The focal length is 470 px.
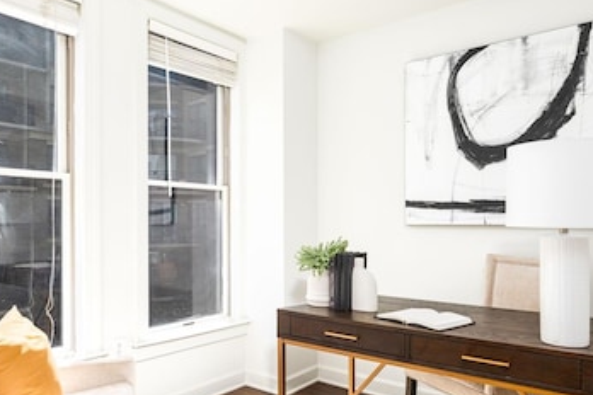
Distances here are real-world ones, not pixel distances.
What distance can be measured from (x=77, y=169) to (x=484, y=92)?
8.00 feet

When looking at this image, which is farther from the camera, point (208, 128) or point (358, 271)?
point (208, 128)

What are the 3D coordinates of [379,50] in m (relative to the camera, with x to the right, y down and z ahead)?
(0.59, -1.05, 3.44)

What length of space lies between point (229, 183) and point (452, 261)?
1.72 meters

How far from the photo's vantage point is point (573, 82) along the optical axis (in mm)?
2611

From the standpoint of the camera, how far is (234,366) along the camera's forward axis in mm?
3444

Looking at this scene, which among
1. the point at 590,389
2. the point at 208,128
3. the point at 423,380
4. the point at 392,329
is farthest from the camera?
the point at 208,128

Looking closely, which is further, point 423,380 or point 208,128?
point 208,128

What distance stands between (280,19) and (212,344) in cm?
232

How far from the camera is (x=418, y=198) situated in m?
3.15

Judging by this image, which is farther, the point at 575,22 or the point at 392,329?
the point at 575,22

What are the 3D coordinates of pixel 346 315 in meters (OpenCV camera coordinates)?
(0.23, 0.54, 2.10)

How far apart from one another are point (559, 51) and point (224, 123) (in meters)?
2.26

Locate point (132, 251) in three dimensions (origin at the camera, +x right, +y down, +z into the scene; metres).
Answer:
(-1.00, 0.33, 2.88)

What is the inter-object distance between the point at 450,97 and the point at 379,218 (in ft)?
3.10

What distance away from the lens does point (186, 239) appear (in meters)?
3.33

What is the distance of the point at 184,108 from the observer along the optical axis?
10.9 feet

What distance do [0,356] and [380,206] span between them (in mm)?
2443

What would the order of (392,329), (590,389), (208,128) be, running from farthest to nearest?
(208,128) → (392,329) → (590,389)

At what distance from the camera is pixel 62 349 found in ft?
8.51

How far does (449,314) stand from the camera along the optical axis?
2.04m

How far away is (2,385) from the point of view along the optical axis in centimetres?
163

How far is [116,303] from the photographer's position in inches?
110
